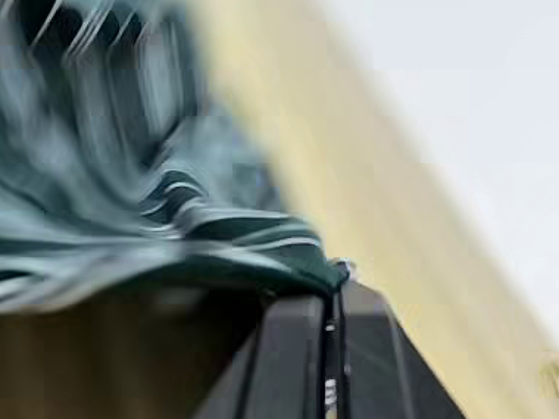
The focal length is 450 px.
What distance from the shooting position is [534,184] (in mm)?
666

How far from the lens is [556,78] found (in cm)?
66.2

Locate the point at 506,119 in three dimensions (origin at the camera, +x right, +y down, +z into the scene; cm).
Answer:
(34.1, -13.3, 68.8)

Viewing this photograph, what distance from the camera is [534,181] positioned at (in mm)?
666

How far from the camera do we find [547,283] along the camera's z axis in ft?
2.107

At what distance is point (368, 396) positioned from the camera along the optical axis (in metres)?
0.061

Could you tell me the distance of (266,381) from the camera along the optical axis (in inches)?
2.55

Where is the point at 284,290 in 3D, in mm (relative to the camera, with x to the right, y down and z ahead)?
(1, 16, 88)

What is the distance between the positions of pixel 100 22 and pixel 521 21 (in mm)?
653

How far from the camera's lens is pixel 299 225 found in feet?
0.370

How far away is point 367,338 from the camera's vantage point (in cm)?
6.9

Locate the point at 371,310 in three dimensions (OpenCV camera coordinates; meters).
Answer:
(0.016, 0.018, 0.076)

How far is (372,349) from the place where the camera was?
68mm

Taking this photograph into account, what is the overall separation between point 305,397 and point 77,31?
0.781 feet
